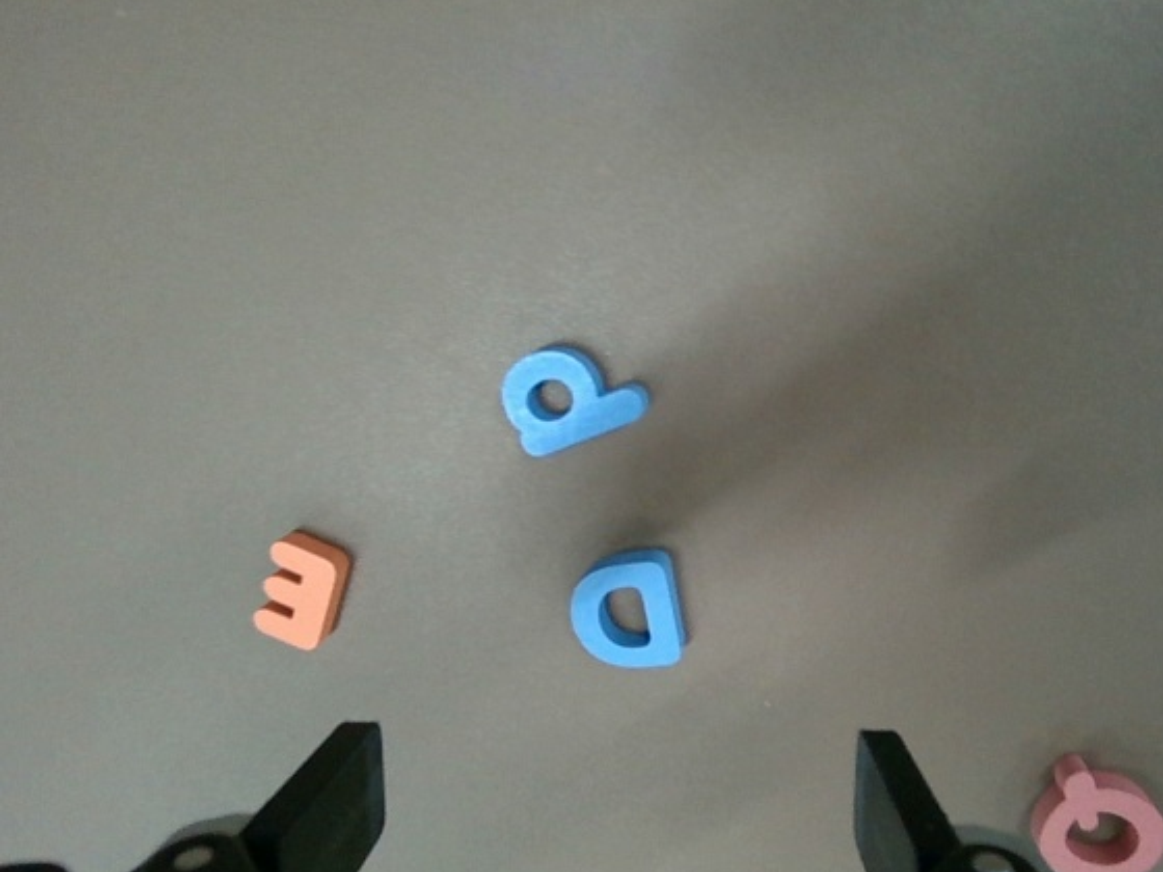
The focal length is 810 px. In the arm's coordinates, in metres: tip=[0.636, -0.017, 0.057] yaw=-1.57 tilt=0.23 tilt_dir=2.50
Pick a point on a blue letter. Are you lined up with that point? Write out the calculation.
Blue letter: at (644, 569)
Where the gripper would land: (660, 639)
Offset right in the image ≈ -0.004 m
Offset up in the image ≈ 0.020 m
Image right, in the arm's axes = (cos(yaw), sin(yaw)) = (cos(-1.57), sin(-1.57)) = (0.001, -1.000)
Image up, in the arm's axes = (-sin(yaw), cos(yaw)) = (1.000, 0.001)
Move = offset right × image right + offset up × image up = -0.004 × (0.001, -1.000) + 0.020 × (1.000, 0.001) = (0.020, 0.004) m
Goal = tip + move = (0.636, -0.017) + (0.020, 0.004) = (0.656, -0.013) m
Length of the move = √(0.020² + 0.004²) = 0.02040 m
Lined up (within 0.02 m)? 0.02040 ≥ 0.02, so no
